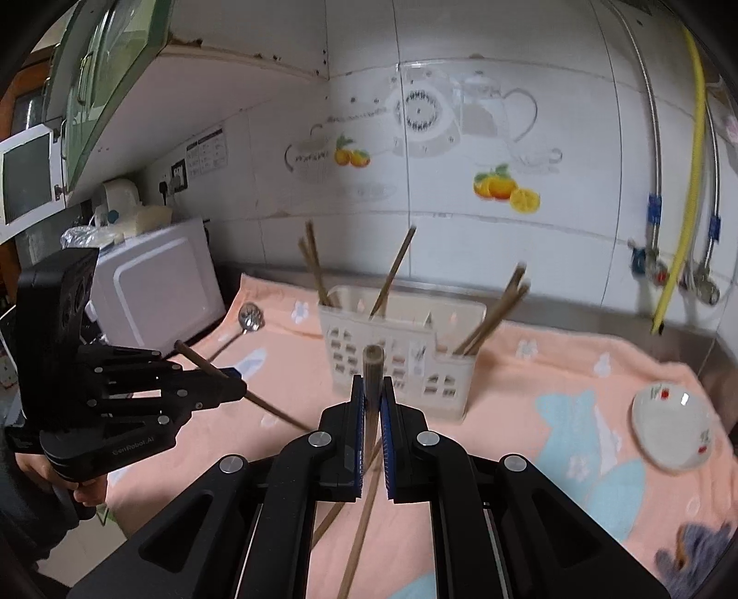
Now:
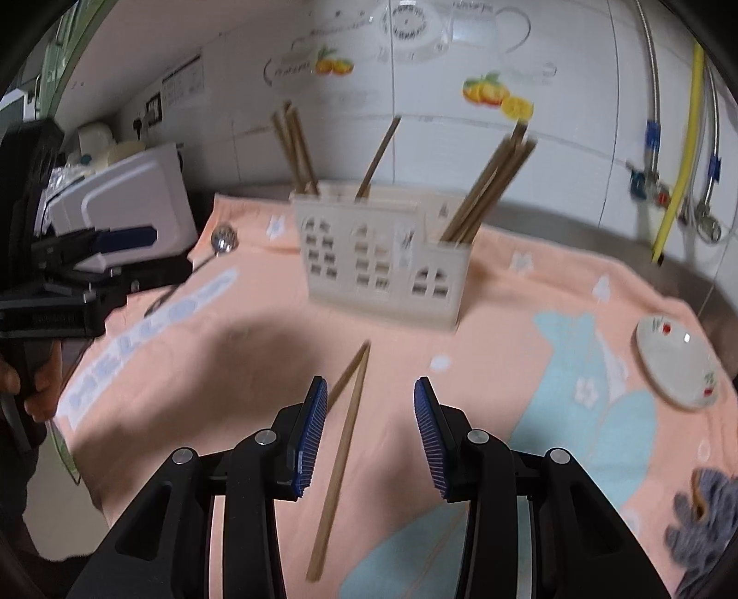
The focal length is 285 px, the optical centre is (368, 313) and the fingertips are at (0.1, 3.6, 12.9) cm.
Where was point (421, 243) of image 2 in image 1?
[432, 357]
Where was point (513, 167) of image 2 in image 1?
[512, 305]
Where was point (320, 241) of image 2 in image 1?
[344, 346]
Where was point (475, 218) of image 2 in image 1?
[480, 336]
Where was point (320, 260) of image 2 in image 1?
[344, 361]
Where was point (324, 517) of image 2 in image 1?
[346, 575]
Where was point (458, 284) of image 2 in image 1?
[465, 386]
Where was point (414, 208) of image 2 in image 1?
[427, 329]
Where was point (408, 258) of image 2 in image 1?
[421, 367]
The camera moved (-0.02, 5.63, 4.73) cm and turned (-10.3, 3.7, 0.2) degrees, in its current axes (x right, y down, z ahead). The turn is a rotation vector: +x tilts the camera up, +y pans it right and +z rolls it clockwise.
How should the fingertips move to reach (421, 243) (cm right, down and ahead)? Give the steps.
Match in image 1: (432, 357)
Lens distortion: small
Corrected for the turn = (432, 357) rotated by (10.3, -3.7, -0.2) degrees = (412, 305)
Parallax in y = 305 − 243 = 62 px
Pixels from centre = 305 − 313 = -8 px
Depth = (focal length × move down − pixels from centre × move ahead) ÷ parallax = (285 × 5.63 − (-8) × 4.73) ÷ 62 = (1604.55 − (-37.84)) ÷ 62 = 1642.39 ÷ 62 = 26.5 cm
Right of the camera ≈ 5.2 cm
Down from the camera ≈ -6.7 cm
Offset = (right, down, depth) − fingertips = (5.2, -6.7, 26.5) − (0.1, 3.6, 12.9) = (5.1, -10.3, 13.6) cm
Between the fingers? no
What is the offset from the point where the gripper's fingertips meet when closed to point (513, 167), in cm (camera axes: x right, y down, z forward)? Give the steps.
Match in image 1: (512, 305)
Lens distortion: too large to triangulate
Depth ≈ 15.2 cm
Right of the camera ≈ 9.6 cm
Down from the camera ≈ -9.7 cm
Offset = (right, down, depth) − fingertips = (9.6, -9.7, 15.2) − (0.1, 3.6, 12.9) = (9.5, -13.3, 2.3) cm
Between the fingers? no
